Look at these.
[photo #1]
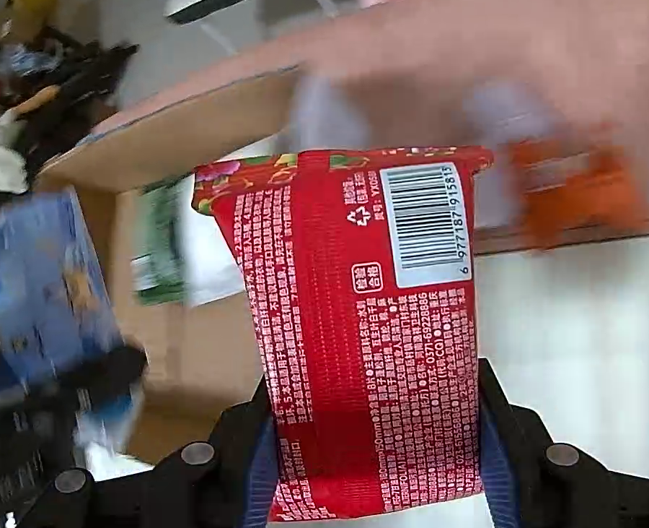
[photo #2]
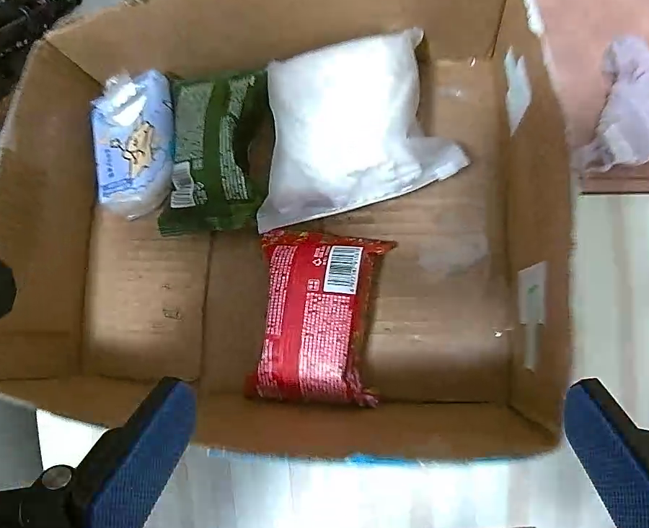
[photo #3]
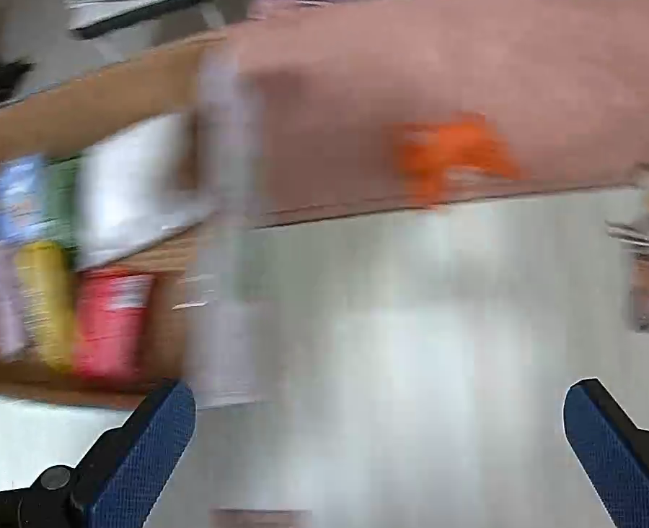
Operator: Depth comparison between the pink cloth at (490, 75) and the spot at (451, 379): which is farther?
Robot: pink cloth at (490, 75)
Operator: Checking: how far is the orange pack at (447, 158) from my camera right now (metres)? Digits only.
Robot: 0.328
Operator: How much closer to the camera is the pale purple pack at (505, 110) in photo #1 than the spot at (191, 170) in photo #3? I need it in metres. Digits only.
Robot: 0.078
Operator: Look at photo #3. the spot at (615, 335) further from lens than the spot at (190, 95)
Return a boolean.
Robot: false
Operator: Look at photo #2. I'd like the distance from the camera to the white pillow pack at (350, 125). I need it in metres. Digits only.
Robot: 0.246
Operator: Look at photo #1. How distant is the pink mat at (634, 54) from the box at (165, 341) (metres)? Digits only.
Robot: 0.483
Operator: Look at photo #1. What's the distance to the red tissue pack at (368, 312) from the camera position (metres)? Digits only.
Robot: 0.095
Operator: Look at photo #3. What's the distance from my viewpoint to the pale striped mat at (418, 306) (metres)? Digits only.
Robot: 0.334
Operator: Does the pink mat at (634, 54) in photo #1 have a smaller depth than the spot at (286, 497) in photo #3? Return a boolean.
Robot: true
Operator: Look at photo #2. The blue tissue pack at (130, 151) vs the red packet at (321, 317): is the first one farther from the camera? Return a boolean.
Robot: true
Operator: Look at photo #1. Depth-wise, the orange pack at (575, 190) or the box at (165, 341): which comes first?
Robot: orange pack
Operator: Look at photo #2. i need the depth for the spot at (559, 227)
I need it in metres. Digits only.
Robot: 0.171
